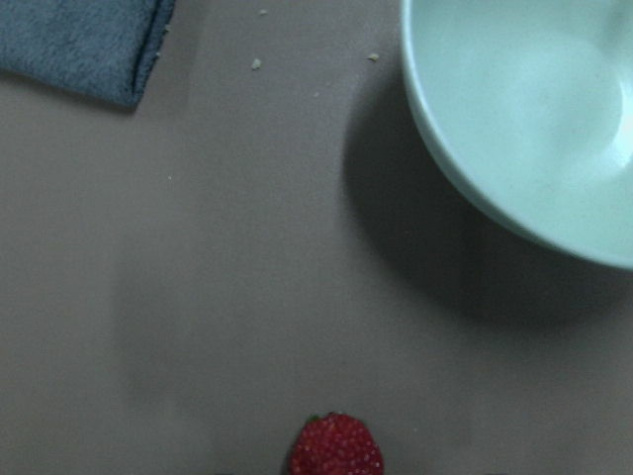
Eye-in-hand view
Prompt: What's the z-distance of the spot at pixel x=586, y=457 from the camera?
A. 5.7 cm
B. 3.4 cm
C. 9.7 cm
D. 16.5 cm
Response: D

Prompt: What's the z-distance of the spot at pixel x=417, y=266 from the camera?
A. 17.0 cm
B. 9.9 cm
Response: A

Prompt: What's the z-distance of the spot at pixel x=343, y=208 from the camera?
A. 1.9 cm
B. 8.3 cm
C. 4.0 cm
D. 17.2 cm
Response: D

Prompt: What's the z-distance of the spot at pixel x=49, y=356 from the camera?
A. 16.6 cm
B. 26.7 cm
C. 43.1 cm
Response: A

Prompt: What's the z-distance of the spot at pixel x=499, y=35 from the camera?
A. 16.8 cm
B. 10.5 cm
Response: A

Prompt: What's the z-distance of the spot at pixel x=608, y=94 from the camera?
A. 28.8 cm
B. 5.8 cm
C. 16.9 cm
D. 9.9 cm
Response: C

